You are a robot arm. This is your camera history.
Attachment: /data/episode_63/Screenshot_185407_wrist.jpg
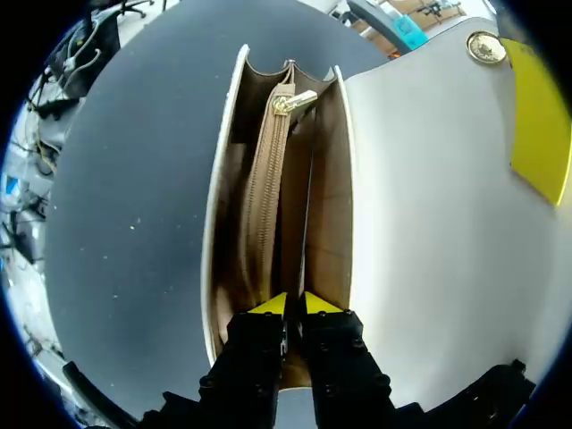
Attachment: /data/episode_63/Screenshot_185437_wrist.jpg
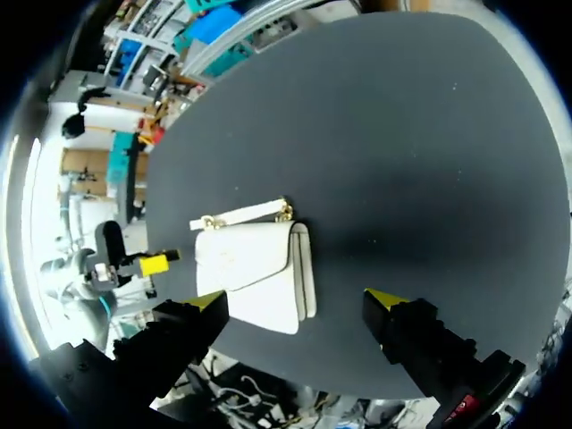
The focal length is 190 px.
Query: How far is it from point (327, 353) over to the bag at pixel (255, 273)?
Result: 0.168 metres
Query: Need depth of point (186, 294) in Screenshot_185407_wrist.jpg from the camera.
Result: 0.149 metres
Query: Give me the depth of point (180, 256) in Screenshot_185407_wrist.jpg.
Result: 0.149 metres
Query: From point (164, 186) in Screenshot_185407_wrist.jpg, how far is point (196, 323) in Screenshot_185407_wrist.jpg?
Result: 0.136 metres
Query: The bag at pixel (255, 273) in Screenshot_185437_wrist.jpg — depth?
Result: 0.221 metres
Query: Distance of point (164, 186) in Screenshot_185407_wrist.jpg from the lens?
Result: 0.144 metres
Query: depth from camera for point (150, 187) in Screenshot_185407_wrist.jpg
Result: 0.136 metres
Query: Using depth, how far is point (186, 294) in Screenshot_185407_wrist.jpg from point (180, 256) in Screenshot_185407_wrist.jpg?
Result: 0.037 metres
